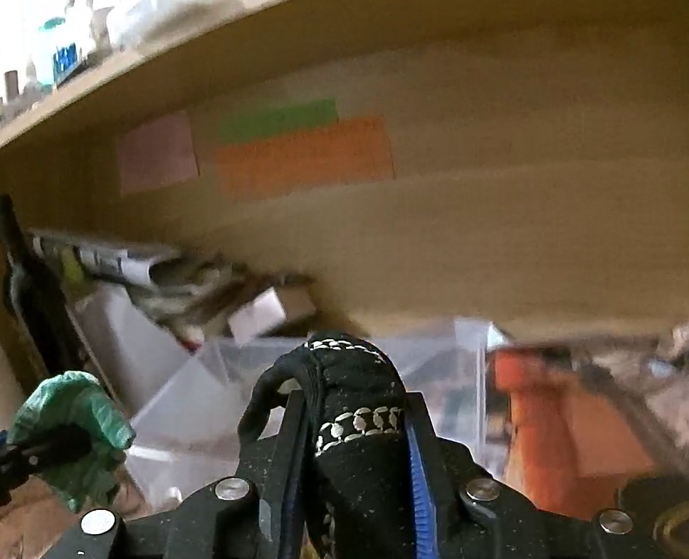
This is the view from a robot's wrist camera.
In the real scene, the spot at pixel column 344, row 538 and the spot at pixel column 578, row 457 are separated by 282 mm, point to point.
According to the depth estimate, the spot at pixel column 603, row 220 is 362 mm from the camera.
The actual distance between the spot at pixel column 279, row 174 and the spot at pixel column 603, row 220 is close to 340 mm.
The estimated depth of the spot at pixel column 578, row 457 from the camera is 284 mm.
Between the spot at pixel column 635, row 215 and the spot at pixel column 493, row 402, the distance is 225 mm.
